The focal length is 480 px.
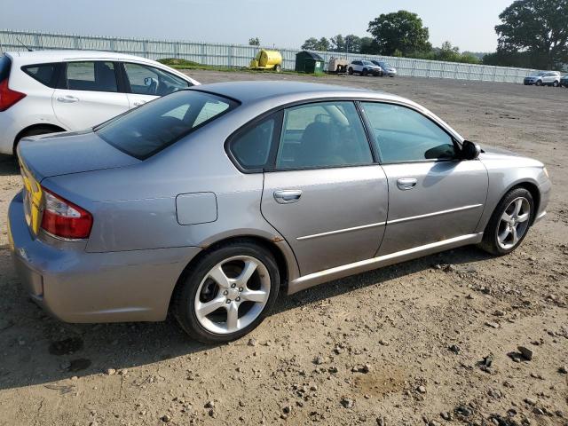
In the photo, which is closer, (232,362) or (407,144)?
(232,362)

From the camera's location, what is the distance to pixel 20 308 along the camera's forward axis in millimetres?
3225

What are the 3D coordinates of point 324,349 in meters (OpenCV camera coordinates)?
(0.26, 0.87, 3.06)

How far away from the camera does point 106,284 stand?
2.54 meters

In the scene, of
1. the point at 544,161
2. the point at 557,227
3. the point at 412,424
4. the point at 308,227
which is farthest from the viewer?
the point at 544,161

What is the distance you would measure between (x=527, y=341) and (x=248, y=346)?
6.29ft

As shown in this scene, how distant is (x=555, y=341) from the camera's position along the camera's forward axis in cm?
329

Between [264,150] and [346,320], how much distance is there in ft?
4.44

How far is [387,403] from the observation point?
2.62m

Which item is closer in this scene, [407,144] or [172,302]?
[172,302]

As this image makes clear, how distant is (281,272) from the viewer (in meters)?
3.22

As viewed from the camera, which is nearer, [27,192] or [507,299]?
[27,192]

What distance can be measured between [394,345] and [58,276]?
2081 millimetres

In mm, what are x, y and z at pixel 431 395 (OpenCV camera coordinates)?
(834, 1029, 2695)

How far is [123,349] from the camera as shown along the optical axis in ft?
9.63

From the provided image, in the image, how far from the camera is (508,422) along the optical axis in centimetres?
251

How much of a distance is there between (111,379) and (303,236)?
141cm

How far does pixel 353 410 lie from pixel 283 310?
1078 mm

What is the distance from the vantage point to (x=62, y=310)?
2545mm

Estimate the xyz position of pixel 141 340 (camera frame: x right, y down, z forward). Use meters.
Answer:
(-0.90, 0.81, 3.03)

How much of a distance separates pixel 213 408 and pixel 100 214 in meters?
1.17

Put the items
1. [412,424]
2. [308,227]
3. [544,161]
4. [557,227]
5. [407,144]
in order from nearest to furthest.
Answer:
[412,424]
[308,227]
[407,144]
[557,227]
[544,161]

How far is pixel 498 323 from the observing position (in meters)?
3.47
